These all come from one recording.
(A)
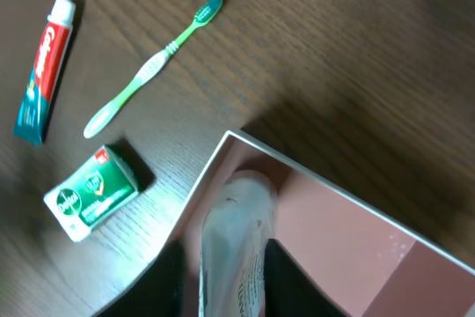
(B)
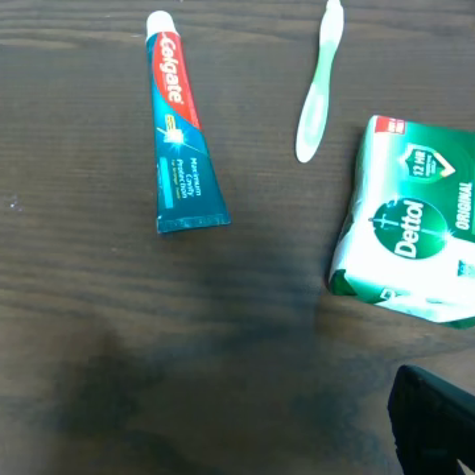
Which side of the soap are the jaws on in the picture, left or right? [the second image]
left

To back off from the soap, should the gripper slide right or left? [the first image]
right

